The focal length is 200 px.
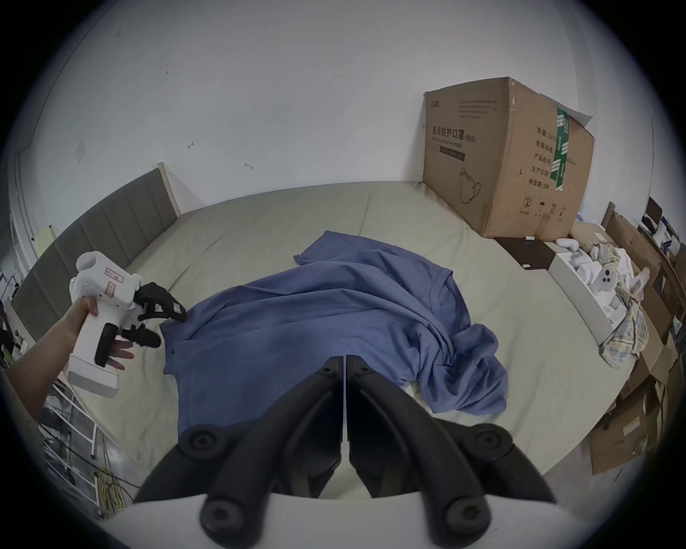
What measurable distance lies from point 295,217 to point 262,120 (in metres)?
0.608

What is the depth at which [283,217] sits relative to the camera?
2.257 ft

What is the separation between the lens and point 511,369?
232 mm

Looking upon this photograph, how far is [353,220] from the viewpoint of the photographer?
0.628 meters

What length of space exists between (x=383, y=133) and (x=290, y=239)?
74.0cm

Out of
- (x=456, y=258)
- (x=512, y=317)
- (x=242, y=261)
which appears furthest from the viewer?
(x=242, y=261)

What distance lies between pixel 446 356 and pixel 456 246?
13.70 inches

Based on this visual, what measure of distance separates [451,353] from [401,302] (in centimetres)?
11.1

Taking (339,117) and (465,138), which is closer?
(465,138)

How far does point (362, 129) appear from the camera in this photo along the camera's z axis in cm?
82.3

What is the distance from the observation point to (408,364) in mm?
254

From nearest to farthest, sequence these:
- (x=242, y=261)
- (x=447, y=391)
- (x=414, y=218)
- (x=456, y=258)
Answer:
(x=447, y=391) → (x=456, y=258) → (x=242, y=261) → (x=414, y=218)

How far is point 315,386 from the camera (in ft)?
0.252

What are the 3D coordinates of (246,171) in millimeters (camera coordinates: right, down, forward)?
(-517, -553, 923)

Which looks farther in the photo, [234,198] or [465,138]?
[234,198]

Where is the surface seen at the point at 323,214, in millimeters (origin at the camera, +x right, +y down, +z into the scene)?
(-65, -205, 675)

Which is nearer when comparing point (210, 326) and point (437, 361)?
point (437, 361)

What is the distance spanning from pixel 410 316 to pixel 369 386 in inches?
9.25

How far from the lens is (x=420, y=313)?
294mm

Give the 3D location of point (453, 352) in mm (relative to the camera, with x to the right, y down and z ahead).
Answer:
(159, 112, 251)

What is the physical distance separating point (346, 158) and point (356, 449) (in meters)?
1.077

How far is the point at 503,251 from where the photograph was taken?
1.542 feet

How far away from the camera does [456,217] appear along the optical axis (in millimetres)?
631
